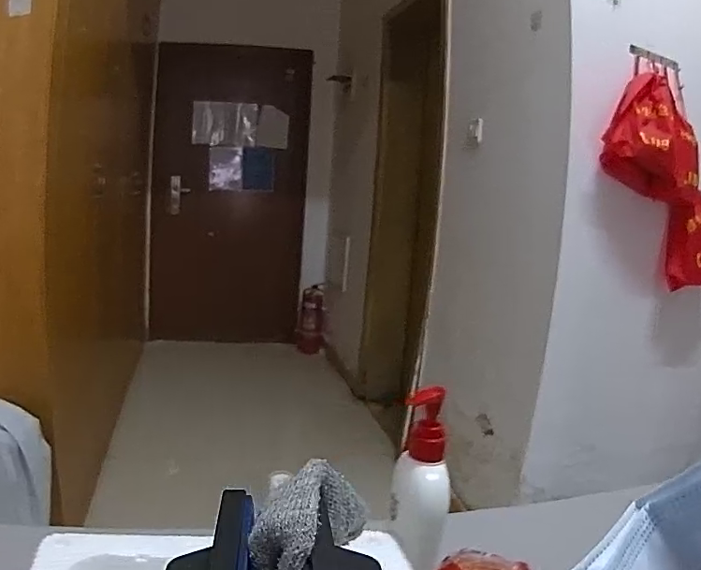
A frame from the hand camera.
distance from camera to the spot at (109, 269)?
222 cm
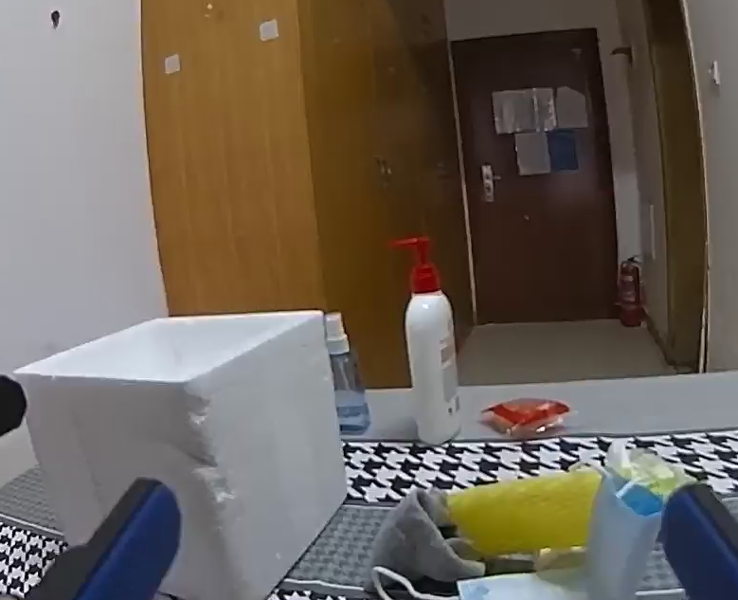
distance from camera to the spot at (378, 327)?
216 cm
